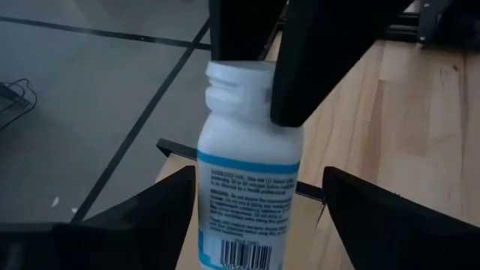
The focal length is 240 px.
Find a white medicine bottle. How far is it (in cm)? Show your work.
Position in the image: (244, 187)
Endpoints: (197, 165), (298, 165)
Span in pixels = 298 − 197 = 101 px
True span ≈ 3.3 cm
Distance from the camera = focal length × true span ÷ span in pixels = 240 × 3.3 ÷ 101 = 7.8 cm
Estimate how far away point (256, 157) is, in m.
0.074
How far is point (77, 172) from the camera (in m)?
1.582
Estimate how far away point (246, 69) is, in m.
0.071
